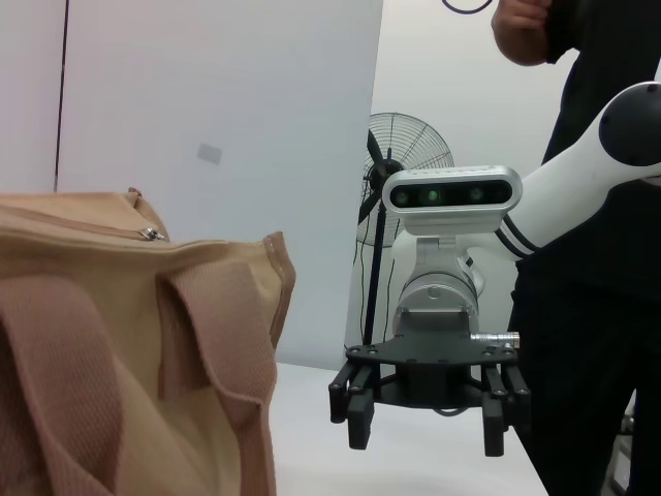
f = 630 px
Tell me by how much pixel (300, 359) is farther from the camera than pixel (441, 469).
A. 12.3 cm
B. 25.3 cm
B.
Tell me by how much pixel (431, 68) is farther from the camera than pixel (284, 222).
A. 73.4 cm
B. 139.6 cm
B.
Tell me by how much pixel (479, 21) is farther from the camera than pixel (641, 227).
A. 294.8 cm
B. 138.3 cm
B.
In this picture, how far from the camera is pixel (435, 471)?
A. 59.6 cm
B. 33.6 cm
A.
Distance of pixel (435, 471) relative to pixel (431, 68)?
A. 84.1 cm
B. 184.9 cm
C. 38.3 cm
B.
